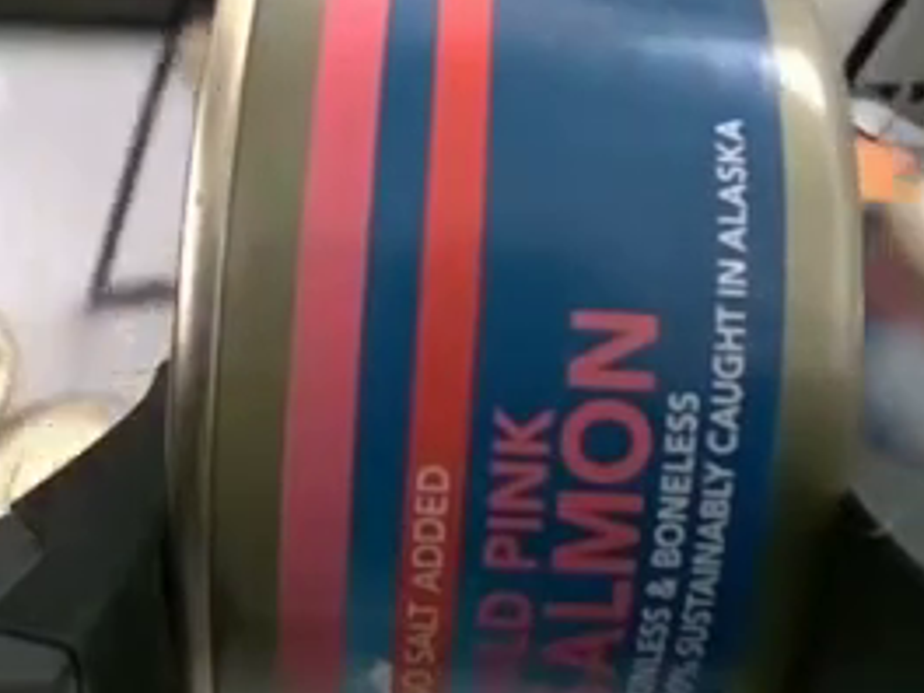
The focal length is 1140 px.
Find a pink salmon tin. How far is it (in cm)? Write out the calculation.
Position in the image: (509, 320)
Edges: (180, 309), (858, 344)
Size in the image = sqrt((858 - 180)**2 + (344 - 309)**2) = 679 px
True size ~ 4.7 cm
Depth = focal length * true size / size in the image = 1140 * 4.7 / 679 = 7.9 cm
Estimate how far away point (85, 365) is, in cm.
50.5
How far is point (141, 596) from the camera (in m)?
0.08
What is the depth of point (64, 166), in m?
0.62
